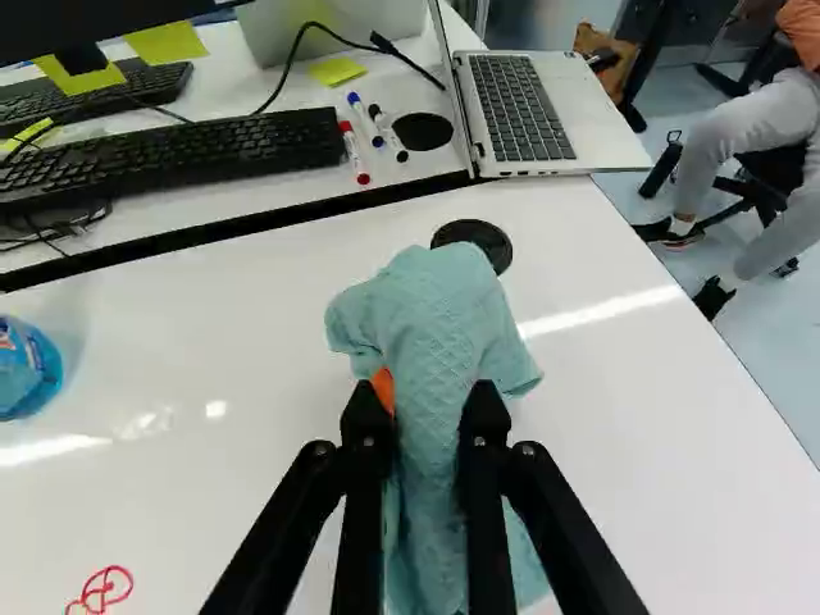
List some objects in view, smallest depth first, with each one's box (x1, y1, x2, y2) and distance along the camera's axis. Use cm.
- yellow sticky note: [124, 20, 209, 65]; 35.4 cm
- whiteboard marker: [338, 120, 370, 186]; 37.3 cm
- black keyboard: [0, 108, 345, 215]; 37.4 cm
- whiteboard marker: [347, 92, 384, 149]; 41.1 cm
- black keyboard: [470, 55, 577, 161]; 41.8 cm
- silver laptop: [428, 0, 652, 177]; 43.1 cm
- yellow sticky note: [309, 56, 366, 87]; 50.8 cm

